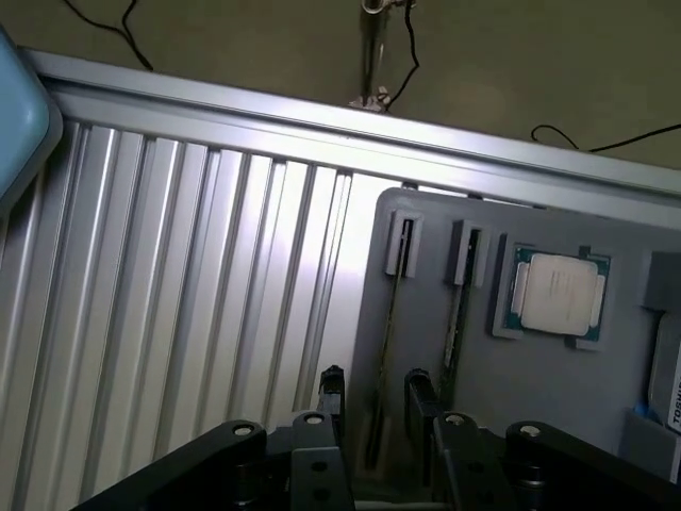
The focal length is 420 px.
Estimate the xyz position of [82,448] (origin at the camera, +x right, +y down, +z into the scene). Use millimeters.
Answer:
(-155, 113, 249)

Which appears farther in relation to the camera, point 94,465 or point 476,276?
point 94,465

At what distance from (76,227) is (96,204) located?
1.8 centimetres

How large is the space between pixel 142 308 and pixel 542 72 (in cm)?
122.1

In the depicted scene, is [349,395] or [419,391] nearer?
[419,391]

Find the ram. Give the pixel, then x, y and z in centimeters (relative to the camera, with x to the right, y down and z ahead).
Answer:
(384, 329), at (2.6, 4.0, 24.4)

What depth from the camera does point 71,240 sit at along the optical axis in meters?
0.251

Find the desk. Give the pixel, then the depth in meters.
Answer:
(192, 276), 0.252 meters

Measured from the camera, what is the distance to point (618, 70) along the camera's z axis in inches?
44.20

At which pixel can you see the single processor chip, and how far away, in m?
(562, 294), 0.227 m

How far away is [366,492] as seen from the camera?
0.241 m

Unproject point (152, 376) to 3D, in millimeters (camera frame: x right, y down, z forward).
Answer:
(-112, 69, 249)

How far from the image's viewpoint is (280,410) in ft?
0.818

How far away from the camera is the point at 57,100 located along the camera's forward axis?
0.819ft

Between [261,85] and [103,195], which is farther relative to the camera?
[261,85]

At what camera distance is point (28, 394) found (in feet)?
0.819

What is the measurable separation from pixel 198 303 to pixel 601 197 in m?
0.249

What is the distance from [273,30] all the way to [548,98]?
29.95 inches

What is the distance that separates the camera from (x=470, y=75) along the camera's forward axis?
1.120m

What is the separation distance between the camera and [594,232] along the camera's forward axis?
0.791 ft
